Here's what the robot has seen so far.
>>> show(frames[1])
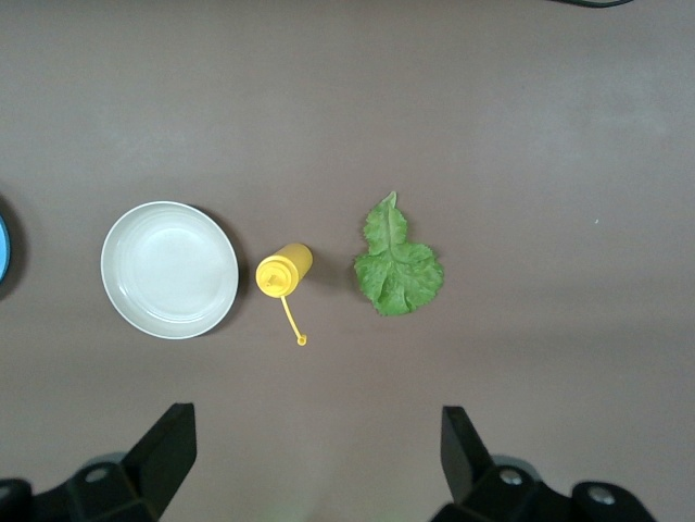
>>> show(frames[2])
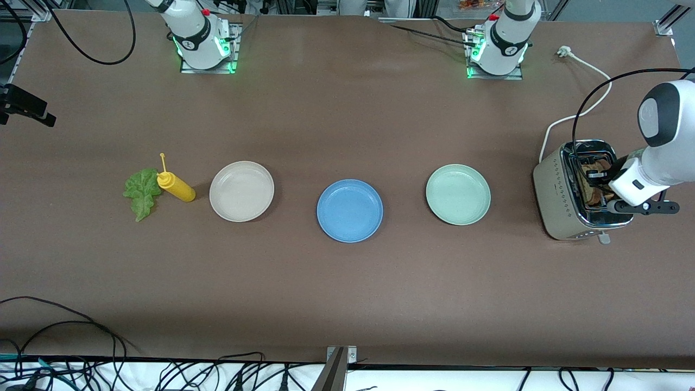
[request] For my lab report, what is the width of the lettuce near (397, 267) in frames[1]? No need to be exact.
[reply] 10cm
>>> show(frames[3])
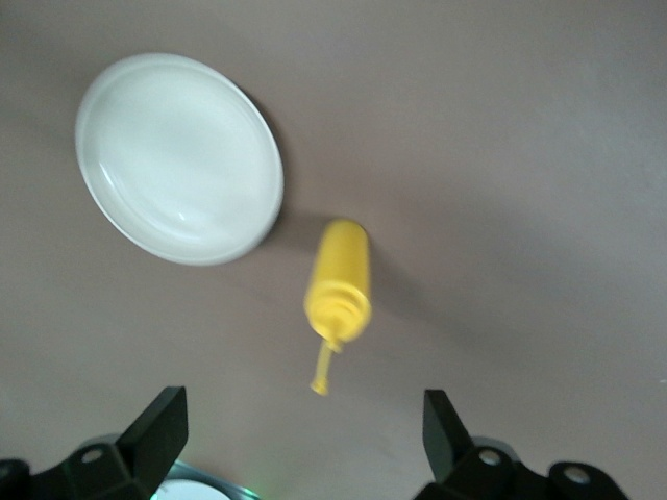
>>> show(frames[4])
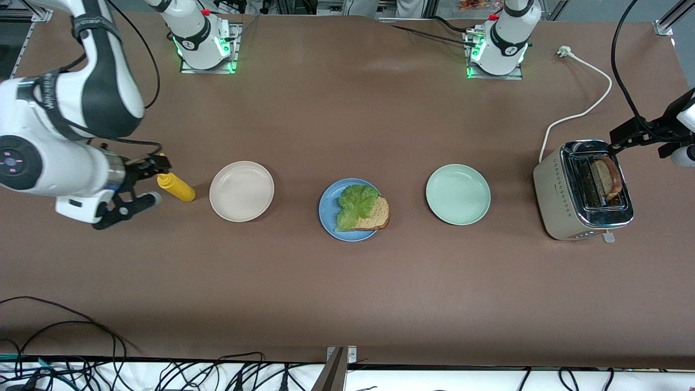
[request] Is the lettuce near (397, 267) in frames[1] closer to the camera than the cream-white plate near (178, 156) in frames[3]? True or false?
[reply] false
